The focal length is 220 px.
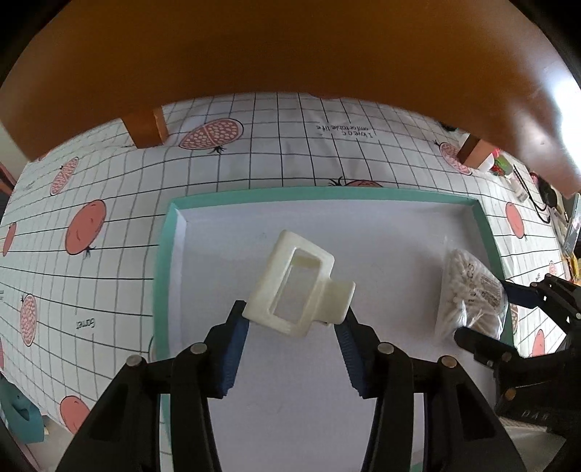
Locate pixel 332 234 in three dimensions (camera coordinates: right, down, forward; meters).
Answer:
(0.034, -0.012, 0.174)

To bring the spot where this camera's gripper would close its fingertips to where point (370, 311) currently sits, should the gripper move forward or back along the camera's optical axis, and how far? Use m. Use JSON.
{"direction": "forward", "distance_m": 0.024}

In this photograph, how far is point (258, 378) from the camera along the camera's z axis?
0.135 metres

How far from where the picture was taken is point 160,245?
0.147m

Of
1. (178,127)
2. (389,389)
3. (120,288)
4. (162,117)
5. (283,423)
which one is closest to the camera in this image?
(389,389)

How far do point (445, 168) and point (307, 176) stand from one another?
0.613ft

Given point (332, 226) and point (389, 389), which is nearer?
point (389, 389)

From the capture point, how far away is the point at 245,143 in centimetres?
21.2

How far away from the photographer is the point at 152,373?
66 millimetres

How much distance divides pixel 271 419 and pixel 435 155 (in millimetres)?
333

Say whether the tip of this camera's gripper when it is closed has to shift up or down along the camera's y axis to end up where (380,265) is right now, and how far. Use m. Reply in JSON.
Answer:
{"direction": "up", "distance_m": 0.022}

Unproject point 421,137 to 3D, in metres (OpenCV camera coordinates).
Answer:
(0.183, -0.155, 0.241)

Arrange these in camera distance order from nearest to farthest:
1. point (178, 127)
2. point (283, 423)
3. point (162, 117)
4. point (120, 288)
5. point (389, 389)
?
point (389, 389) → point (283, 423) → point (120, 288) → point (162, 117) → point (178, 127)

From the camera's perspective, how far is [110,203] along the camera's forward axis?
18.1 centimetres

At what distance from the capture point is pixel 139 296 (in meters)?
0.151

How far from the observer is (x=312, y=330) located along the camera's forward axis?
14.8 centimetres

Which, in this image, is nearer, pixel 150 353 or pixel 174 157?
pixel 150 353

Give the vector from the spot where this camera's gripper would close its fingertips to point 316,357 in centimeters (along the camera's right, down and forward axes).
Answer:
(1.9, 4.0, 1.1)

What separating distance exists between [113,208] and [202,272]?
0.135 m

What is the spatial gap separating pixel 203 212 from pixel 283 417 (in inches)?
6.64

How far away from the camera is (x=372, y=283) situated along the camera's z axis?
0.532 feet

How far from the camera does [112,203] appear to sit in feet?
0.592

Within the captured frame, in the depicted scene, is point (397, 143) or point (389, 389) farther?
point (397, 143)

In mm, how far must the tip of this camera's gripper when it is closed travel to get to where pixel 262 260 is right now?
48

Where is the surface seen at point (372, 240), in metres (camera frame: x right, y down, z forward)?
(0.068, -0.007, 0.175)

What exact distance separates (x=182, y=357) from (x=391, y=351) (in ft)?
0.261

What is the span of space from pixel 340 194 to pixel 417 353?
0.141 m
